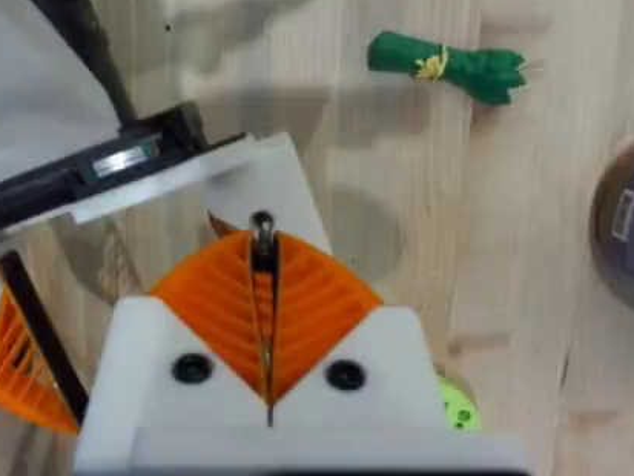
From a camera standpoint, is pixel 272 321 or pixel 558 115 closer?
pixel 272 321

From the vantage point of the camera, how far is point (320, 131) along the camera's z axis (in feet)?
1.279

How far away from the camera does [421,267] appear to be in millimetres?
419

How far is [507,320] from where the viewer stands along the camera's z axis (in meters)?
0.434

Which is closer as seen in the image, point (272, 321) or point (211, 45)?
point (272, 321)

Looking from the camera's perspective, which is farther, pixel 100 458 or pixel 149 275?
pixel 149 275

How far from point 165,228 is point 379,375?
0.937ft

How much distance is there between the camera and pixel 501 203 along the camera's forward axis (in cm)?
41.3

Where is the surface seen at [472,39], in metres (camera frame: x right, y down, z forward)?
(0.102, -0.132, 0.384)

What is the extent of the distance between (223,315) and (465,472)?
87 millimetres

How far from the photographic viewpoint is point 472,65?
0.372 meters

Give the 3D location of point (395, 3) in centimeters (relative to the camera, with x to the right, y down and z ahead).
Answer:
(5.1, -15.4, 37.4)

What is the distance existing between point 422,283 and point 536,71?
0.164 m

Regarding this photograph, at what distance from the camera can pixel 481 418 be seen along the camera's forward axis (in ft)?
1.483

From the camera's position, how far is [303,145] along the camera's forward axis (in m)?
0.391

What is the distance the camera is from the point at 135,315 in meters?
0.151

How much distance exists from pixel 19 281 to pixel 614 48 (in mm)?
391
